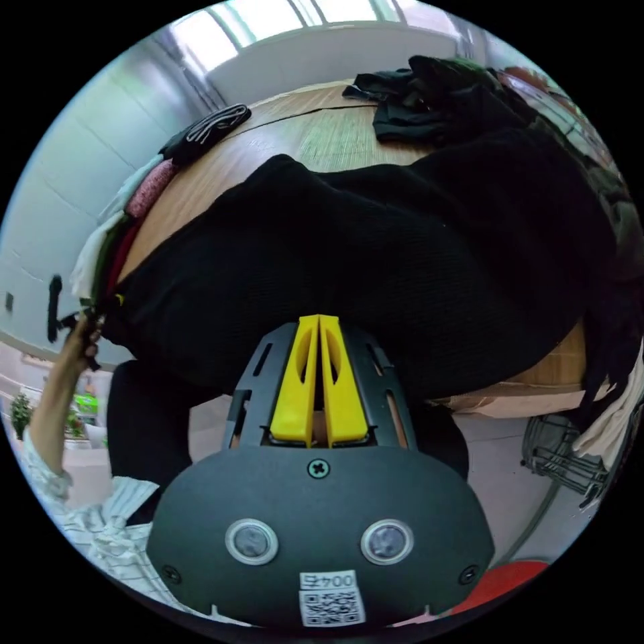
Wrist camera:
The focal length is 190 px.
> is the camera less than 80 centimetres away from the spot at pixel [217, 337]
yes
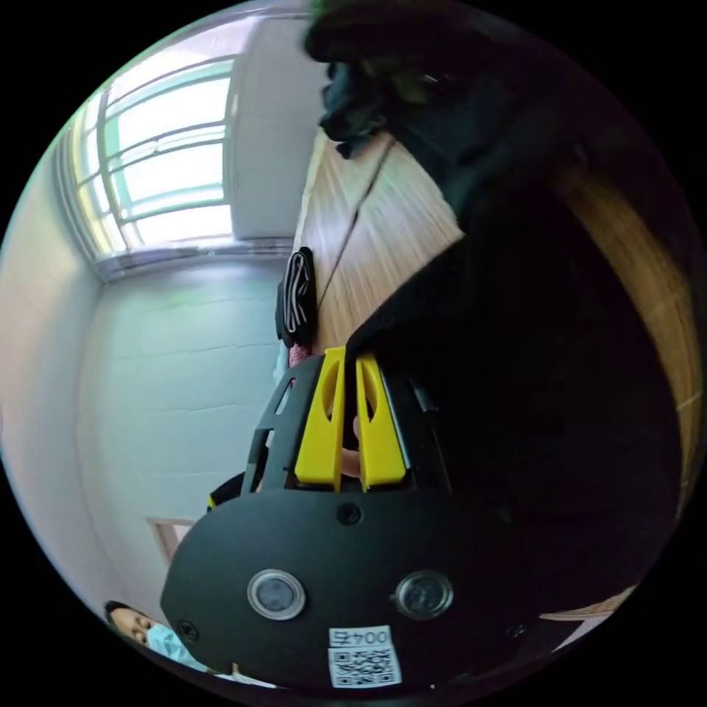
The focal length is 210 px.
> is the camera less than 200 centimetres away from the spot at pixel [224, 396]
no
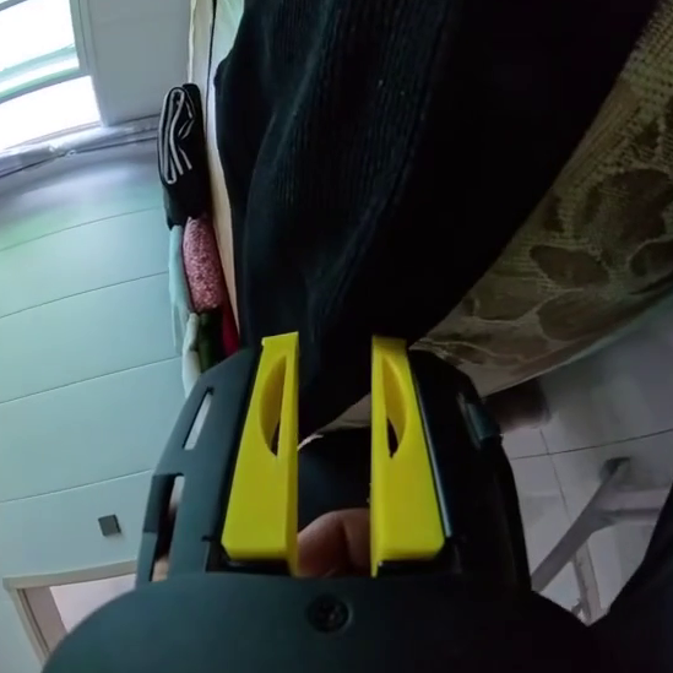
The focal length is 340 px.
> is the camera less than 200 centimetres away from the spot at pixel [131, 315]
no
